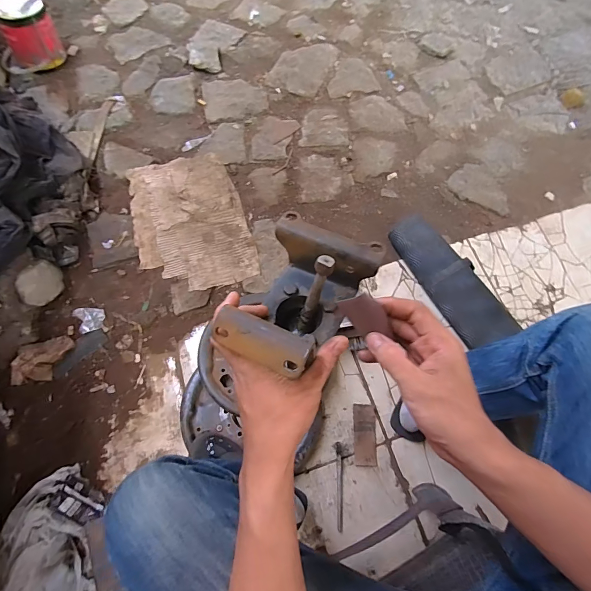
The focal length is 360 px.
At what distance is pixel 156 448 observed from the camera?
0.800 meters

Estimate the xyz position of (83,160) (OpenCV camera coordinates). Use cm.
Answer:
(-60.9, -38.7, 103.3)

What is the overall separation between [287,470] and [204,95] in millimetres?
1200

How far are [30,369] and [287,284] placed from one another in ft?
2.398

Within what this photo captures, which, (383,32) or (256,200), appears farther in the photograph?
(383,32)

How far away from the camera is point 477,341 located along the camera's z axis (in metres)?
0.842

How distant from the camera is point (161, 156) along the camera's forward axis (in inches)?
42.31

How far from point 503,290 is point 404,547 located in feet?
2.133

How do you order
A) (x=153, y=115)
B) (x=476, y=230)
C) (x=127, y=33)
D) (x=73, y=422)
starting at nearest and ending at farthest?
(x=73, y=422) < (x=476, y=230) < (x=153, y=115) < (x=127, y=33)

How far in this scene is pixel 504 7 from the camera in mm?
1331

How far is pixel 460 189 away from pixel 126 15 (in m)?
1.315

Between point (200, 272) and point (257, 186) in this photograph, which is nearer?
point (200, 272)

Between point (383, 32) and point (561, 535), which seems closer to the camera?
point (561, 535)

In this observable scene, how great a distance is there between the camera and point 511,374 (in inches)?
20.62

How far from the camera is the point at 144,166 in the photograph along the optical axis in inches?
41.53

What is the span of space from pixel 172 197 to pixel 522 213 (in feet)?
3.237

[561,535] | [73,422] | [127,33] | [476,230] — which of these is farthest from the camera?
[127,33]

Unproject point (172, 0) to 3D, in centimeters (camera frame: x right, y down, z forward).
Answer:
(-47.3, -113.2, 137.7)

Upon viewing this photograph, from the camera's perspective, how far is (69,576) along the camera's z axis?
2.262 feet

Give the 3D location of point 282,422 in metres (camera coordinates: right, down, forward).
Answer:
(-0.011, 0.105, 0.295)

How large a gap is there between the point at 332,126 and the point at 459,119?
404mm

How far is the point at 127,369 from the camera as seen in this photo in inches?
34.12

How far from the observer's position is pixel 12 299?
80.9 centimetres
